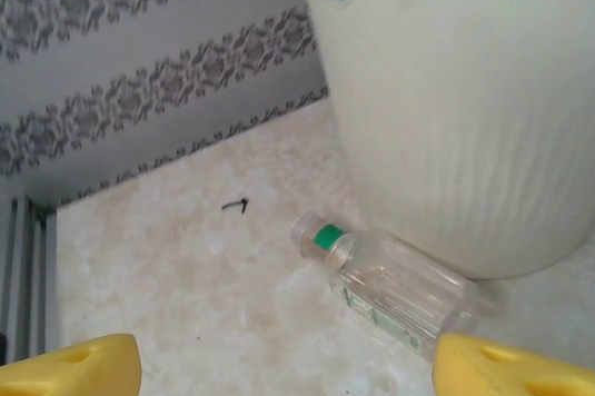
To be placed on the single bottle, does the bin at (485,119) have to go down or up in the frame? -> down
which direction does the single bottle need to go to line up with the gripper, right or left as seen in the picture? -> left
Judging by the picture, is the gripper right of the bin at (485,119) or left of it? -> left
